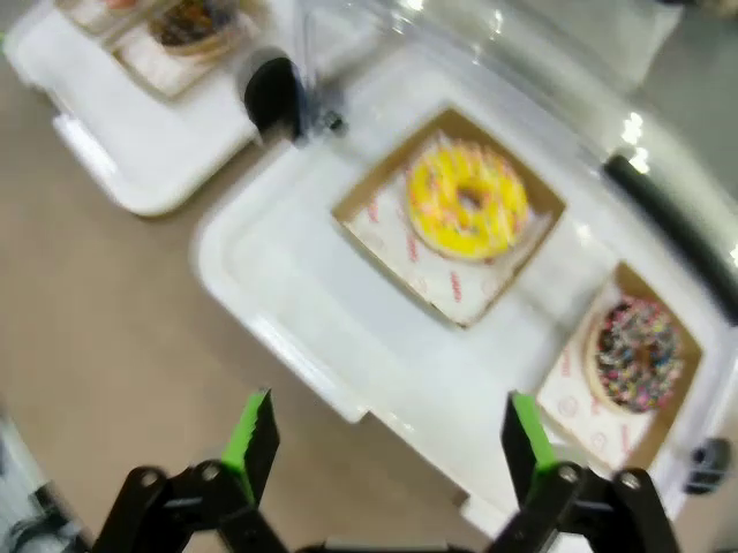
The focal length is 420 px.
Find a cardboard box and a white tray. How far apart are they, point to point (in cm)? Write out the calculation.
Cardboard box: at (450, 123), depth ≈ 33.1 cm
White tray: at (278, 264), depth ≈ 31.3 cm
Offset across the image ≈ 18.3 cm
Depth offset = 33.1 - 31.3 = 1.8 cm
Distance = √(offset across the image² + depth offset²) = √(18.3² + 1.8²) = 18.4 cm
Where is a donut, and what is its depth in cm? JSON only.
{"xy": [467, 202], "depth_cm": 31.1}
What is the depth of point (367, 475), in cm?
29.0
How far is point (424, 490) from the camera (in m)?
0.29
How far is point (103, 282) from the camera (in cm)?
31.0
